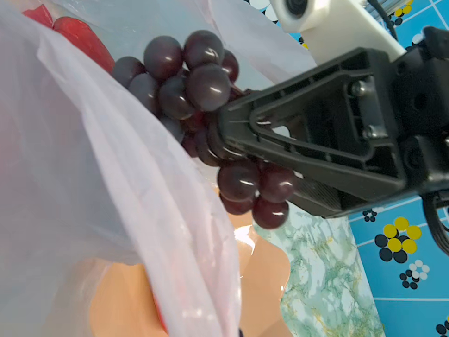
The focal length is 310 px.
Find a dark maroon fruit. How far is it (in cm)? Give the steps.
Pixel: (208, 85)
Edge pixels: (195, 68), (220, 106)
Apparent size = √((220 − 195)² + (106 − 68)²) = 45 px
Actual size ≈ 1.8 cm
Distance from the camera = focal length × actual size ÷ apparent size = 310 × 1.8 ÷ 45 = 12.4 cm
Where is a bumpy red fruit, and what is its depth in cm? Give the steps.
Pixel: (270, 213)
Edge pixels: (252, 210), (287, 217)
Apparent size = √((287 − 252)² + (217 − 210)²) = 36 px
Actual size ≈ 1.7 cm
Distance from the camera = focal length × actual size ÷ apparent size = 310 × 1.7 ÷ 36 = 14.6 cm
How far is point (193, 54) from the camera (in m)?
0.139
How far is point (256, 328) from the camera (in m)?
0.347
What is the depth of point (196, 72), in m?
0.132
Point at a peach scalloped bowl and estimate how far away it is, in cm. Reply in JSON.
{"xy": [128, 331], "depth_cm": 27.4}
